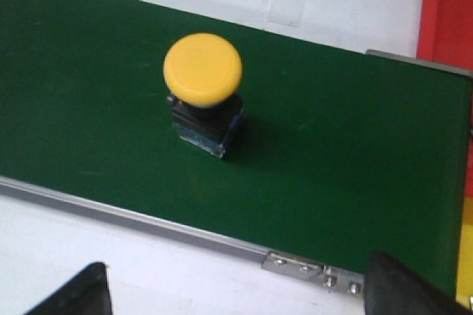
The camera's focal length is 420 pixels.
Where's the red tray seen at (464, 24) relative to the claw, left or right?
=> Right.
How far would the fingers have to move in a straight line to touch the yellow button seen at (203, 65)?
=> 11.3 cm.
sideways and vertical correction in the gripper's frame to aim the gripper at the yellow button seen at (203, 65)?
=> Left 1.6 cm / up 5.1 cm.
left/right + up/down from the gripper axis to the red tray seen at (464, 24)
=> Right 21.2 cm / up 6.6 cm.
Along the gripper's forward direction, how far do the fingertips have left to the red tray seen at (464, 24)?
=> 31.1 cm.
